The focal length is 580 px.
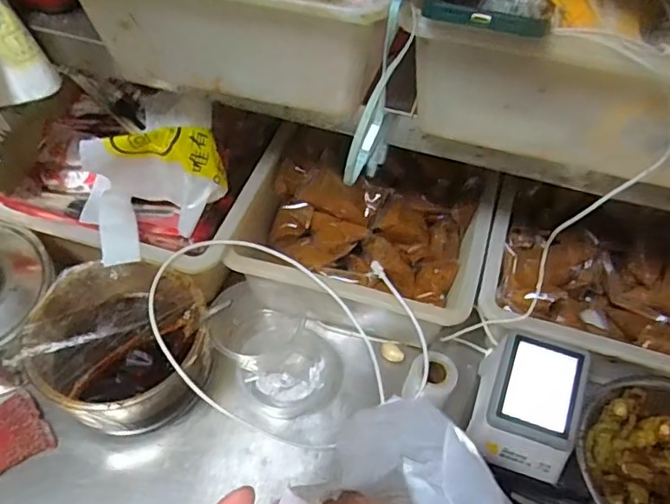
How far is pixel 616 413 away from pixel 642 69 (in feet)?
1.27

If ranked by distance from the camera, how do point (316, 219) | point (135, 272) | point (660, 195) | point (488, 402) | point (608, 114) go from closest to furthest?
point (608, 114) → point (660, 195) → point (488, 402) → point (135, 272) → point (316, 219)

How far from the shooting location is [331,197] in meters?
0.71

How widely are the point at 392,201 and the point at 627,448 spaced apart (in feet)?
1.21

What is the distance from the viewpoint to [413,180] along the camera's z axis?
2.375 ft

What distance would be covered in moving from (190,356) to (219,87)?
0.26 metres

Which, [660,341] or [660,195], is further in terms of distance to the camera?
[660,341]

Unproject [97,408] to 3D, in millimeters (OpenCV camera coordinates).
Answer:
(-222, 146, 544)

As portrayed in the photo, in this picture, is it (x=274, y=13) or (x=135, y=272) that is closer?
(x=274, y=13)

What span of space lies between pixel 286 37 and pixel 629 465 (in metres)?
0.52

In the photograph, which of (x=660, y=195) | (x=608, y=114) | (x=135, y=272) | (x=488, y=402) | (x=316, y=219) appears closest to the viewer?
(x=608, y=114)

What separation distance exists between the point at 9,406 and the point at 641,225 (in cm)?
73.1

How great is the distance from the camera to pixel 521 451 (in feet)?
1.91

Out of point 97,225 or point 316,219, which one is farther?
point 316,219

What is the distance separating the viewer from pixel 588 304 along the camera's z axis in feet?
2.44

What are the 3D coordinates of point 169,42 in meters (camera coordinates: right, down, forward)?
(-0.135, -0.171, 0.485)

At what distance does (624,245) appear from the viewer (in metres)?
0.68

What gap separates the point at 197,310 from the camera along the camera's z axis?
2.015 ft

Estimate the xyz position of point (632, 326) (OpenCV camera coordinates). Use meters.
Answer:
(0.342, 0.086, 0.667)

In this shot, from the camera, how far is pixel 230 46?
47.4cm

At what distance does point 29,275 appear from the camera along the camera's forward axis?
0.63 meters

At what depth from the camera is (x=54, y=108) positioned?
0.75m

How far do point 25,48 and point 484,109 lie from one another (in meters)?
0.43
